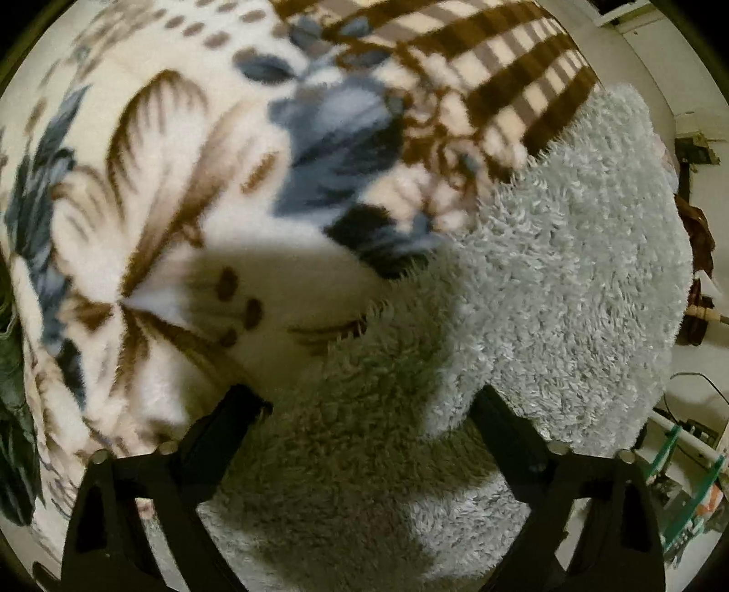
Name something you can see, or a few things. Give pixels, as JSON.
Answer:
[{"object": "grey towel", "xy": [570, 273]}]

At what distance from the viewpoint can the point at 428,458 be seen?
0.084 m

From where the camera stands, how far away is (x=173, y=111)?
55mm
